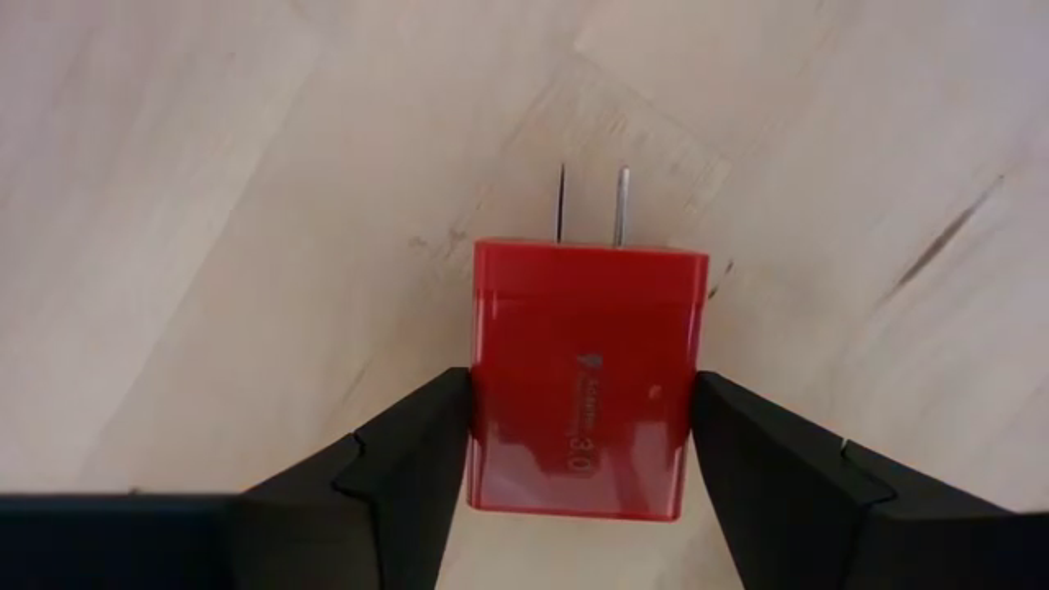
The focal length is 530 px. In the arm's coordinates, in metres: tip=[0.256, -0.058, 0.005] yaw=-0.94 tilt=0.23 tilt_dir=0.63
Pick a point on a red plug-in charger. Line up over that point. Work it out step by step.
Red plug-in charger: at (585, 381)
Spot straight below the gripper: (578, 392)
Error right in the image ≈ 0.002 m
Error up in the image ≈ 0.004 m
Image right, in the arm's axes = (cos(yaw), sin(yaw)) = (cos(-0.94), sin(-0.94)) = (0.590, -0.808)
Image up, in the arm's axes = (-sin(yaw), cos(yaw)) = (0.808, 0.590)
Move = error right × image right + error up × image up = 0.002 × (0.590, -0.808) + 0.004 × (0.808, 0.590) = (0.004, 0.001) m
Goal = tip + move = (0.256, -0.058) + (0.004, 0.001) = (0.260, -0.057) m
Distance to move = √(0.004² + 0.001²) = 0.004 m
Lined up already (within 0.02 m)? 0.004 < 0.02, so yes
